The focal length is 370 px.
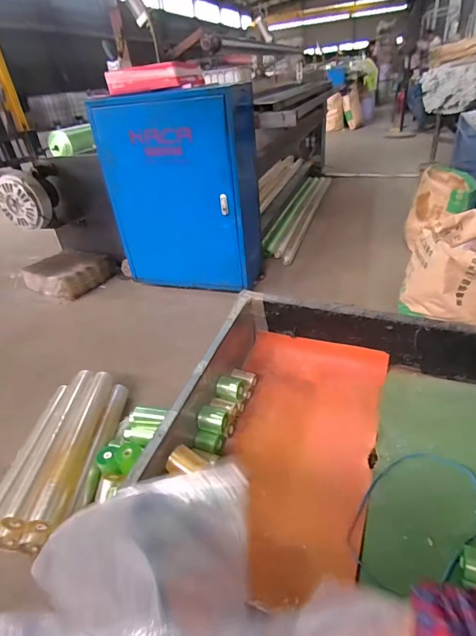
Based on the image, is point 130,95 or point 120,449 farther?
point 130,95

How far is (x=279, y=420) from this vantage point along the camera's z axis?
3.402ft

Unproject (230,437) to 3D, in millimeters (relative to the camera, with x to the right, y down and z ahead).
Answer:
(-23, 343, 1053)

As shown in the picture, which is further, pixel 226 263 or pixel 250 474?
pixel 226 263

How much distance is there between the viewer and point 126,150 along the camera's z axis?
5.202 feet

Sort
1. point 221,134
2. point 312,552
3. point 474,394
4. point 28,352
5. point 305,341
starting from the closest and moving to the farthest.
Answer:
point 312,552
point 474,394
point 305,341
point 221,134
point 28,352

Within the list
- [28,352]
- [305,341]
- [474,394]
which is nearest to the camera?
[474,394]

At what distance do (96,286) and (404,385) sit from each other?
1704 millimetres

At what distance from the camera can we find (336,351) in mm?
1190

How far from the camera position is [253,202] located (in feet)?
5.821

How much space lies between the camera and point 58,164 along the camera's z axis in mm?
2007

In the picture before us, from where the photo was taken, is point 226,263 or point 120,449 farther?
point 226,263

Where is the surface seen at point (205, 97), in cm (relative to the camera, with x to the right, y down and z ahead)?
(-11.9, -81.7, 136.3)

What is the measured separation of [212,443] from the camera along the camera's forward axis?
1009mm

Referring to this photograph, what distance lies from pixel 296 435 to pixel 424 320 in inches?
18.41

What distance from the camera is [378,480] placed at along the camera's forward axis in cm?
89.2

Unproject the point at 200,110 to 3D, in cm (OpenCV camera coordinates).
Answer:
(-14.2, -78.9, 139.6)

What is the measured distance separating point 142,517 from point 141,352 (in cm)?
108.1

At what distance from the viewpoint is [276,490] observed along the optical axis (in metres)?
0.909

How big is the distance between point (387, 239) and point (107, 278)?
172.1cm

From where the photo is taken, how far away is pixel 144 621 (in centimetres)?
42.7

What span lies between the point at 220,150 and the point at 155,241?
59.1cm

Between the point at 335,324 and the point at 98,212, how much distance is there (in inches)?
67.59
